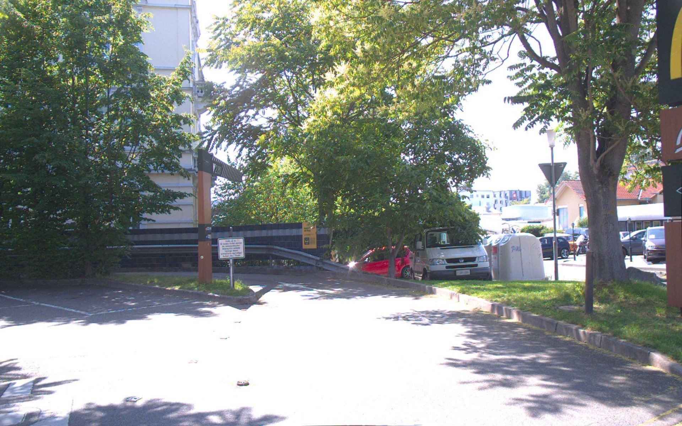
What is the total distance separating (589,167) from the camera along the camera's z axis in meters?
9.83

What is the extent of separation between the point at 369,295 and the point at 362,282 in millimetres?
2756

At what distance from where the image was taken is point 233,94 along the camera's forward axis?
18.4 meters

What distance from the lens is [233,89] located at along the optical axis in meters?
18.5

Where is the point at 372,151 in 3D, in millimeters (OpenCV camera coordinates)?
(740, -1611, 16662)

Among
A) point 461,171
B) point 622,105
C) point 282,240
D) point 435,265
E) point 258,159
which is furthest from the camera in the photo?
point 258,159

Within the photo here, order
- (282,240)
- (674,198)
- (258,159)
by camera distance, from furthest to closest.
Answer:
1. (258,159)
2. (282,240)
3. (674,198)

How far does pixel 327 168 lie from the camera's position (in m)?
16.3

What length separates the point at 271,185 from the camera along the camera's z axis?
25275mm

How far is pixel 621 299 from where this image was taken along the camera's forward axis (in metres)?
8.99

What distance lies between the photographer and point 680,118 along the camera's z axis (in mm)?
7656

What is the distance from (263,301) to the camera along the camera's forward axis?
12.7 m

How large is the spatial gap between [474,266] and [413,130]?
4892 millimetres

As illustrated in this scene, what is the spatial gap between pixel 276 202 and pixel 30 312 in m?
14.0

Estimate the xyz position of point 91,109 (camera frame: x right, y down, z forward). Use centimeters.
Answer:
(-788, -293, 1771)

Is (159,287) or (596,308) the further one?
(159,287)

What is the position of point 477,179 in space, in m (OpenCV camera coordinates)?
(4.21, -0.92, 18.41)

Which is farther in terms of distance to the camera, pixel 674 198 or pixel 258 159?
pixel 258 159

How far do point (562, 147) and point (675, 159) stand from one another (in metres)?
9.98

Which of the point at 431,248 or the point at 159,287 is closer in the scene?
the point at 159,287

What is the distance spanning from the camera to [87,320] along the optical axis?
10746mm

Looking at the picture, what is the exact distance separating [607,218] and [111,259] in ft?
42.8

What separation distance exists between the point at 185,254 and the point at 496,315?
13784 mm
